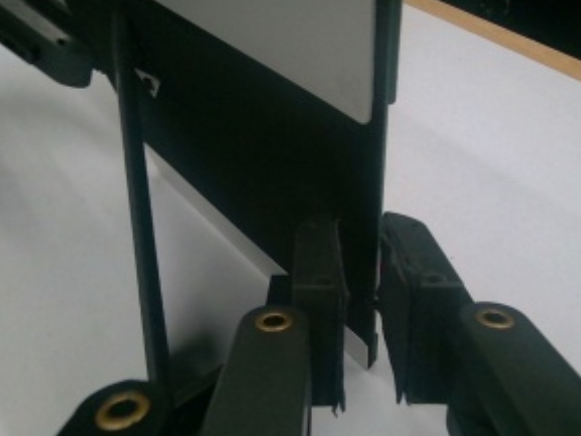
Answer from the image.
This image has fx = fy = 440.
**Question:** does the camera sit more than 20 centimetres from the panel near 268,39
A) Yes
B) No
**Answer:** B)

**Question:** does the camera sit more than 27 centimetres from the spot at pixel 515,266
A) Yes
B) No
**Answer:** B)

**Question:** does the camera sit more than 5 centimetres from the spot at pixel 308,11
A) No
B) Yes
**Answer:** B)

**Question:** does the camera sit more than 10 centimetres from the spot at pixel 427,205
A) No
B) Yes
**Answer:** B)

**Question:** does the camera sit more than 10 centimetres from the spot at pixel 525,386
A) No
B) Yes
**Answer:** A)

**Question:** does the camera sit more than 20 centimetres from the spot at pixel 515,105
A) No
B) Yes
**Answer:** B)

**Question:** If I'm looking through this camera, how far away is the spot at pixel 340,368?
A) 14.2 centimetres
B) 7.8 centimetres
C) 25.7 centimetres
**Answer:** B)

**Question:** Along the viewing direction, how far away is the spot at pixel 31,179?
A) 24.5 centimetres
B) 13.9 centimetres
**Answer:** A)

